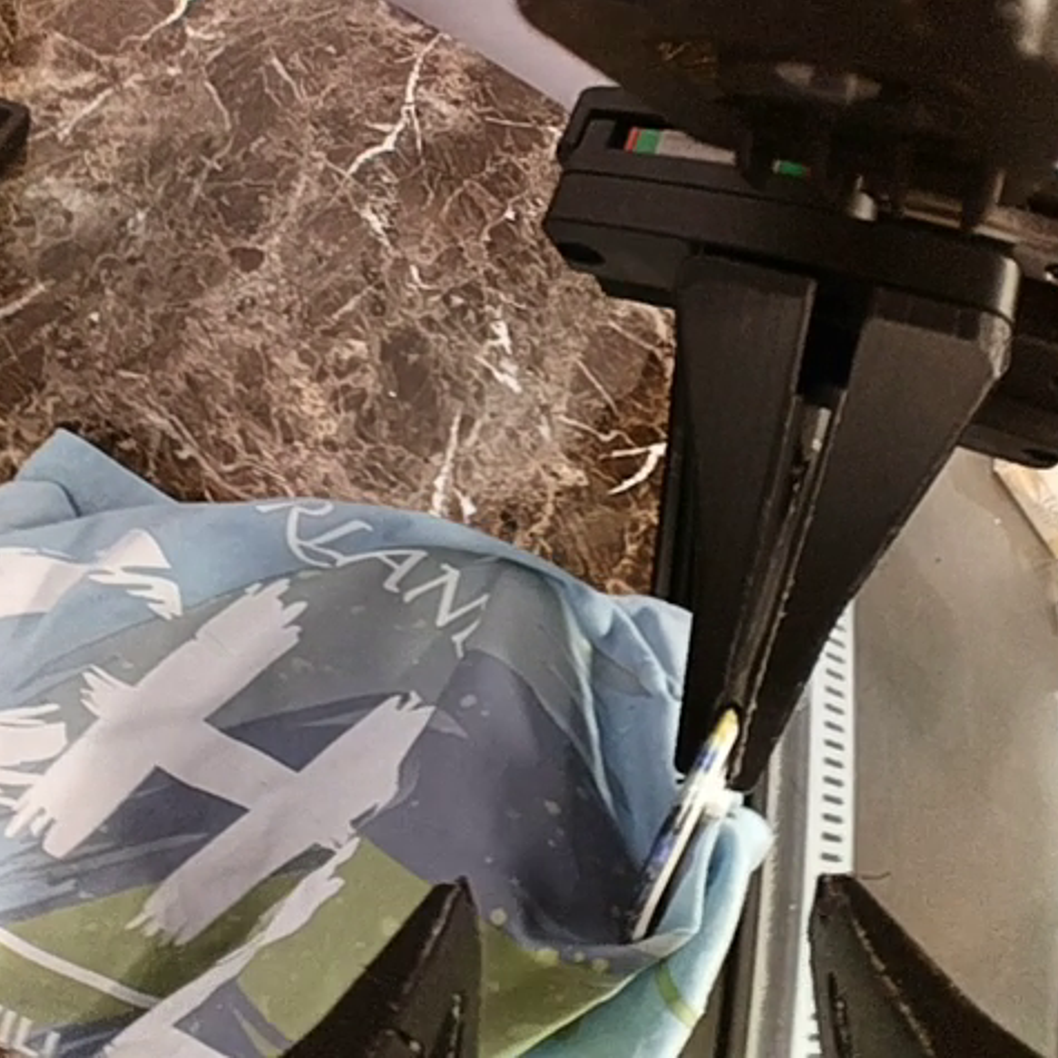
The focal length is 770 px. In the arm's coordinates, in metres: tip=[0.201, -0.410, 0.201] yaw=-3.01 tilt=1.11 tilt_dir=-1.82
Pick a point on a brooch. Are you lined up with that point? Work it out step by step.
Brooch: at (696, 820)
Where the gripper would land if lowered straight down: (563, 927)
Offset right in the image: about 0.009 m
Offset up in the image: about 0.015 m
Image right, in the arm's axes = (cos(yaw), sin(yaw)) = (cos(-3.01), sin(-3.01)) = (-0.991, -0.131)
Image up, in the arm's axes = (-sin(yaw), cos(yaw)) = (0.131, -0.991)
Move = offset right * image right + offset up * image up = 0.009 * (-0.991, -0.131) + 0.015 * (0.131, -0.991) = (-0.007, -0.016) m
Target = tip + move = (0.201, -0.410) + (-0.007, -0.016) = (0.194, -0.426) m
Length of the move = sqrt((-0.007)^2 + (-0.016)^2) = 0.017 m
Lined up (within 0.02 m)? 0.017 < 0.02, so yes
